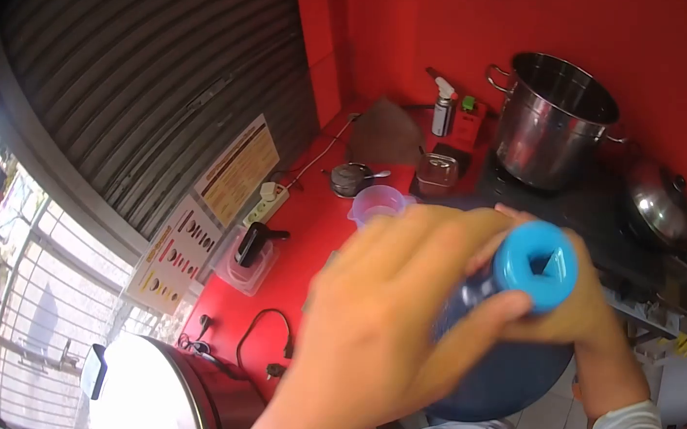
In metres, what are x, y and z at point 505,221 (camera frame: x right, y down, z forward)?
(0.079, 0.002, 0.132)

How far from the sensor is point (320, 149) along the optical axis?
112.4 cm

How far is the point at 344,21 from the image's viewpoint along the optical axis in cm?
101.3

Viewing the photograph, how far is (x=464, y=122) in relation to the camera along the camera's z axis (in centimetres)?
98.3

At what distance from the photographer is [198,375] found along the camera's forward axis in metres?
0.442

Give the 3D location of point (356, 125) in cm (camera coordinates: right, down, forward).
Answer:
(4.3, -35.9, 117.3)

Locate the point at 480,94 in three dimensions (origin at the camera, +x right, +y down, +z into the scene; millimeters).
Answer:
(476, -455, 952)

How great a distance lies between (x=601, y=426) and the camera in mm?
177

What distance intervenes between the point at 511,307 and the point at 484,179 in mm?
785

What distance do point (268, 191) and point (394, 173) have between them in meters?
0.429

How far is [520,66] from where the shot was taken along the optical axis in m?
0.591

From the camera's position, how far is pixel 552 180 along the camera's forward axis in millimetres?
690

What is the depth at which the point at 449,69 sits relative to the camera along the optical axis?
37.31 inches

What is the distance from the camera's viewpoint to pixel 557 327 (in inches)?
6.52
